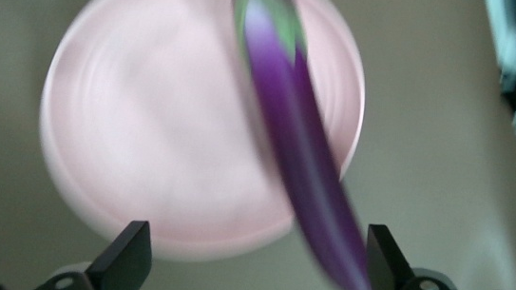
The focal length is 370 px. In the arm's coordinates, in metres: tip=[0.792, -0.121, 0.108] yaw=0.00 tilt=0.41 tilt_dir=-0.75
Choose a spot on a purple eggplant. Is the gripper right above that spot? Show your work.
Purple eggplant: at (267, 23)
Where the gripper would land: (221, 146)
Error right in the image ≈ 0.024 m
Error up in the image ≈ 0.089 m
Image right, in the arm's axes = (cos(yaw), sin(yaw)) = (cos(0.00), sin(0.00)) = (1.000, 0.000)
Image up, in the arm's axes = (-sin(yaw), cos(yaw)) = (0.000, 1.000)
Move = error right * image right + error up * image up = 0.024 * (1.000, 0.000) + 0.089 * (0.000, 1.000) = (0.024, 0.089) m
New position = tip + move = (0.792, -0.121) + (0.024, 0.089) = (0.816, -0.032) m
Length of the move = sqrt(0.024^2 + 0.089^2) = 0.092 m
Lined up (within 0.02 m)? 0.092 >= 0.02, so no
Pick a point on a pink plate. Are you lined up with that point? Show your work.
Pink plate: at (153, 137)
Where the gripper would land: (221, 146)
Error right in the image ≈ -0.044 m
Error up in the image ≈ 0.012 m
Image right, in the arm's axes = (cos(yaw), sin(yaw)) = (cos(0.00), sin(0.00)) = (1.000, 0.000)
Image up, in the arm's axes = (-sin(yaw), cos(yaw)) = (0.000, 1.000)
Move = error right * image right + error up * image up = -0.044 * (1.000, 0.000) + 0.012 * (0.000, 1.000) = (-0.044, 0.012) m
New position = tip + move = (0.792, -0.121) + (-0.044, 0.012) = (0.748, -0.109) m
Length of the move = sqrt((-0.044)^2 + 0.012^2) = 0.046 m
Lined up (within 0.02 m)? 0.046 >= 0.02, so no
